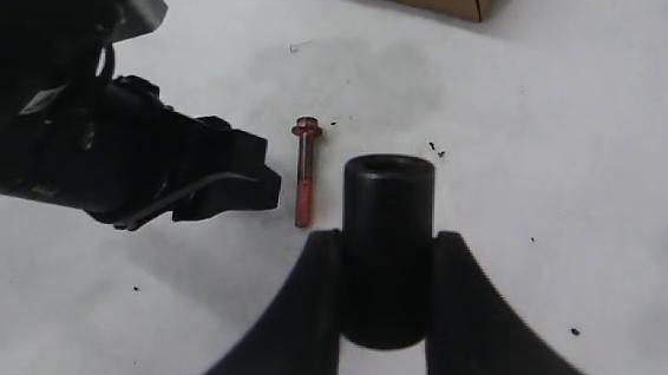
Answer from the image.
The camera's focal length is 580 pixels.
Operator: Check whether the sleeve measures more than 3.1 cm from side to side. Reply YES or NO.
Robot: NO
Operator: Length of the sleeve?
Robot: Approx. 3.5 cm
